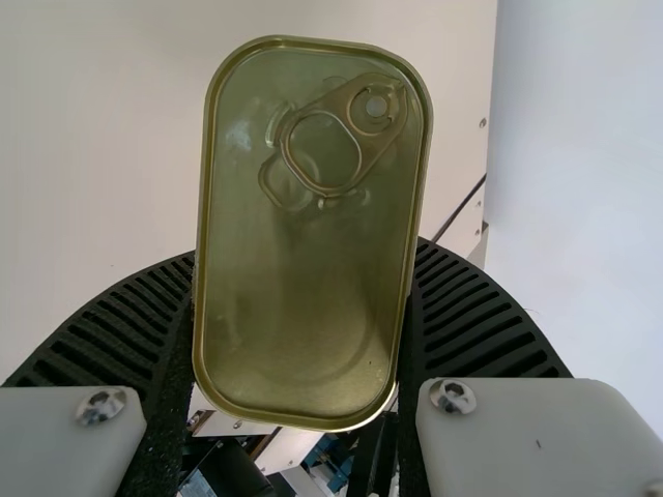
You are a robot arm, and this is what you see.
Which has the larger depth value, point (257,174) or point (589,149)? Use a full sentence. Seen from the camera, of point (257,174) and point (589,149) the further one is point (589,149).
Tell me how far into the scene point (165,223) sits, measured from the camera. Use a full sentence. Point (165,223) sits 0.285 metres from the camera.
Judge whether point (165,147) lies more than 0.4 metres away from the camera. no
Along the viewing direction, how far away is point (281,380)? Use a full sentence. The z-distance from the camera to point (281,380) is 0.101 metres.
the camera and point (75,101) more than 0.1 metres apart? yes
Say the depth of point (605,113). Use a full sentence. The range from the camera to point (605,113) is 0.536 metres.
